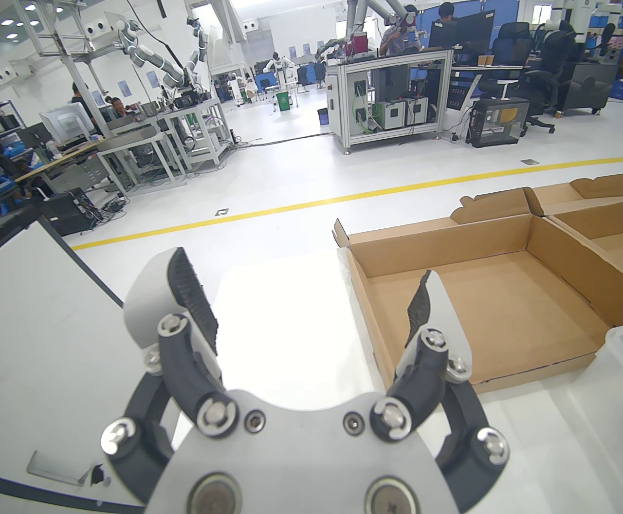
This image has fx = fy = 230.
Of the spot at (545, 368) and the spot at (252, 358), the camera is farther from the spot at (252, 358).
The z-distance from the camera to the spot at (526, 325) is 288 millimetres.
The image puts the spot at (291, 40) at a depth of 5202 millimetres.
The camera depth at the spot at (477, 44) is 2141 millimetres.
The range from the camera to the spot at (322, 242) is 1686 millimetres.
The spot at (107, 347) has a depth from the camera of 480 millimetres.
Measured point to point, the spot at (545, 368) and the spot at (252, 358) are 342 millimetres apart.
